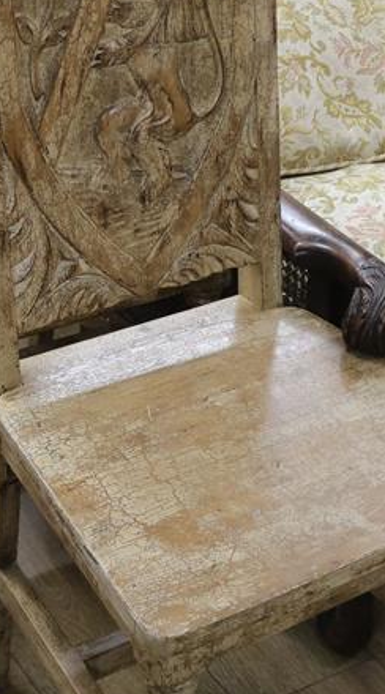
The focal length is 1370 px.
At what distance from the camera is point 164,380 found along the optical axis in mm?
1459

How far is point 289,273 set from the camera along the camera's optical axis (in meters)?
1.79

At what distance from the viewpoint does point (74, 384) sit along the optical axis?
1.46 metres

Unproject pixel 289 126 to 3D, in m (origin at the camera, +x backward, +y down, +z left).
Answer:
(-1.98, -0.32, -0.14)

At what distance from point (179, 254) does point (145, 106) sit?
0.18 meters

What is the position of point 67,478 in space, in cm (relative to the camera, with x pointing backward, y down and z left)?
(-132, 12, 12)

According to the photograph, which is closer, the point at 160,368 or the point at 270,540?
the point at 270,540

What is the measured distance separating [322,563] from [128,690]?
1.89 feet

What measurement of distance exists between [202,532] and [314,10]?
997mm

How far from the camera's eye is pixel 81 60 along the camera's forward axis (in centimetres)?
134

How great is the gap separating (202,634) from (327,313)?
2.03ft

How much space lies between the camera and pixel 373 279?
1.53 m

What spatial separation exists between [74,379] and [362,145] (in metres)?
0.76

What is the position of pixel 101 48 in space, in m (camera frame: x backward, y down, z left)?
(-1.36, -0.30, 0.09)

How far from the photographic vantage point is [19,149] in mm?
1335

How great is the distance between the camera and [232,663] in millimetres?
1773

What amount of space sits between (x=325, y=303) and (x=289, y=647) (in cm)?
45

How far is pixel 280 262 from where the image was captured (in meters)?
1.58

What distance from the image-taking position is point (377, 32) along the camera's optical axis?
2.04 meters

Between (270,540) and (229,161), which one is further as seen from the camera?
(229,161)
